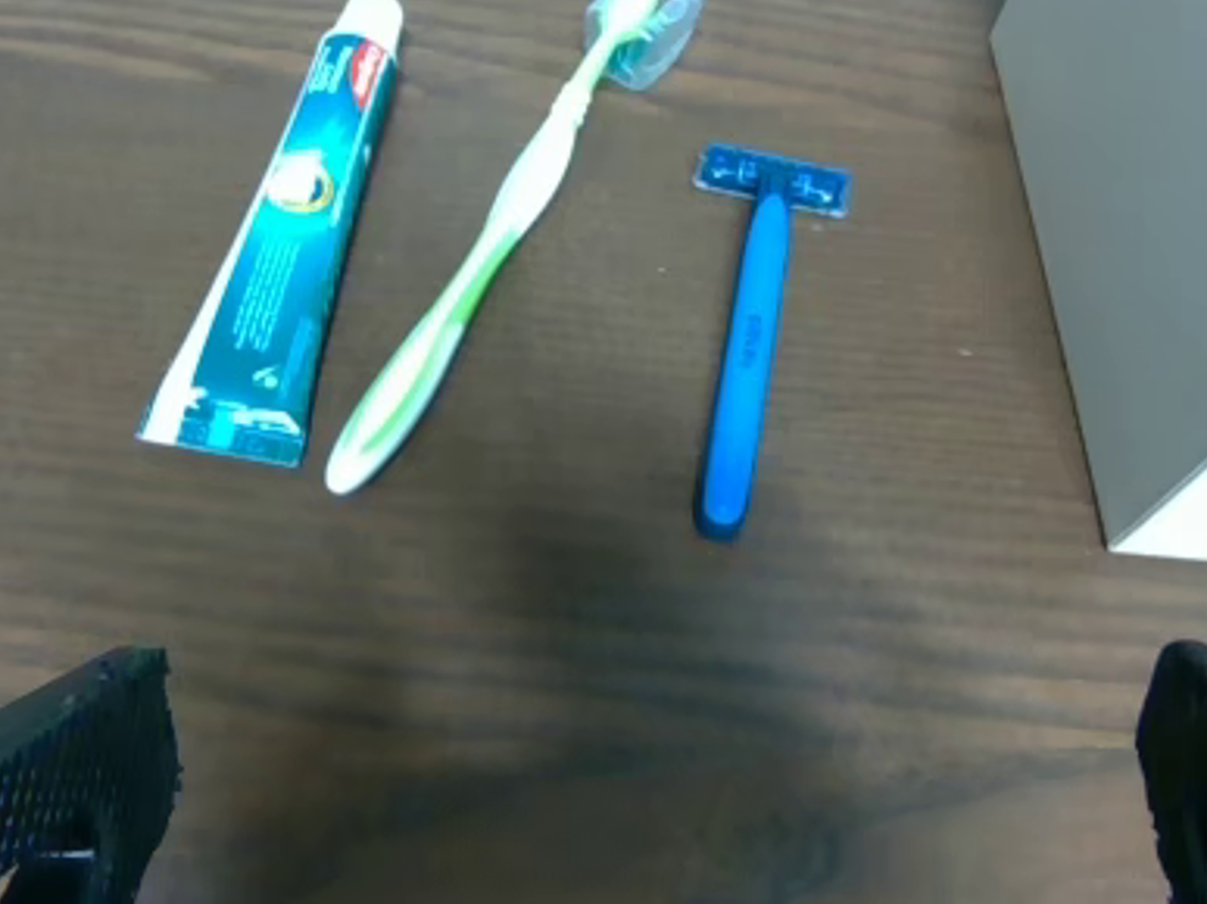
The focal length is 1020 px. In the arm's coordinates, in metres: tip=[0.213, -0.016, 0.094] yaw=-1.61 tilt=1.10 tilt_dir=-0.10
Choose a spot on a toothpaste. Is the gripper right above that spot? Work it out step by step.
Toothpaste: pixel (235, 400)
Spot straight below the gripper: (561, 889)
Offset right in the image ≈ -0.077 m
Offset up in the image ≈ 0.091 m
Image right, in the arm's axes = (cos(yaw), sin(yaw)) = (cos(-1.61), sin(-1.61)) = (-0.039, -0.999)
Image up, in the arm's axes = (-sin(yaw), cos(yaw)) = (0.999, -0.039)
Move = offset right * image right + offset up * image up = -0.077 * (-0.039, -0.999) + 0.091 * (0.999, -0.039) = (0.094, 0.073) m
Goal = tip + move = (0.213, -0.016) + (0.094, 0.073) = (0.307, 0.057) m
Length of the move = sqrt(0.094^2 + 0.073^2) = 0.119 m
Lined up (within 0.02 m)? 0.119 >= 0.02, so no
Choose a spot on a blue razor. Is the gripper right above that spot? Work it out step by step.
Blue razor: pixel (790, 185)
Spot straight below the gripper: (561, 889)
Offset right in the image ≈ 0.053 m
Offset up in the image ≈ 0.173 m
Image right, in the arm's axes = (cos(yaw), sin(yaw)) = (cos(-1.61), sin(-1.61)) = (-0.039, -0.999)
Image up, in the arm's axes = (-sin(yaw), cos(yaw)) = (0.999, -0.039)
Move = offset right * image right + offset up * image up = 0.053 * (-0.039, -0.999) + 0.173 * (0.999, -0.039) = (0.171, -0.060) m
Goal = tip + move = (0.213, -0.016) + (0.171, -0.060) = (0.384, -0.076) m
Length of the move = sqrt(0.171^2 + (-0.060)^2) = 0.181 m
Lined up (within 0.02 m)? 0.181 >= 0.02, so no
